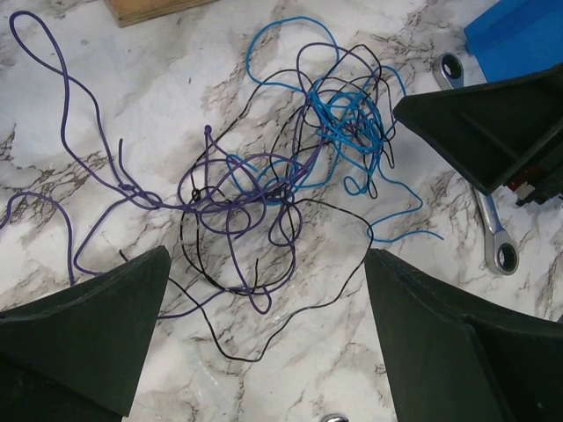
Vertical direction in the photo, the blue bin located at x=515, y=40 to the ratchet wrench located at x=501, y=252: down.
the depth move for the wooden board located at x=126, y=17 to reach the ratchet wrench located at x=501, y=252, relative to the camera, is farther
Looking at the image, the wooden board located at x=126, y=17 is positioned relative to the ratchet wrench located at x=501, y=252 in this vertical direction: up.
